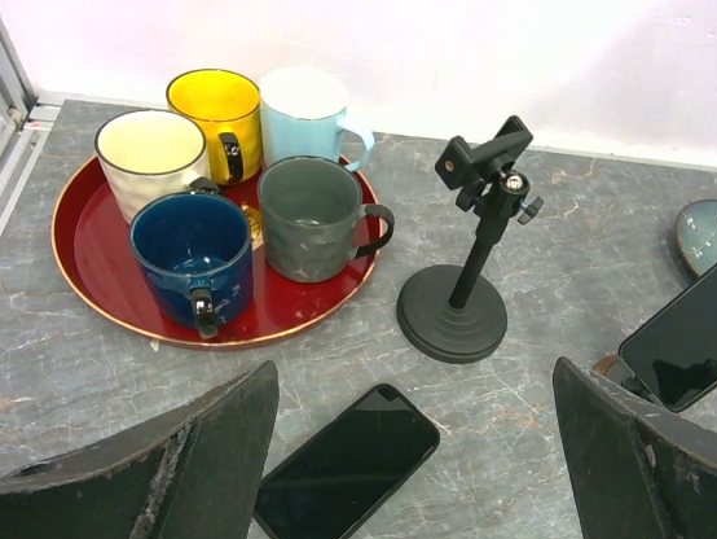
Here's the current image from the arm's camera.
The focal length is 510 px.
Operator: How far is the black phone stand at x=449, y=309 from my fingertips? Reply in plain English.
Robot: It's 345 millimetres.
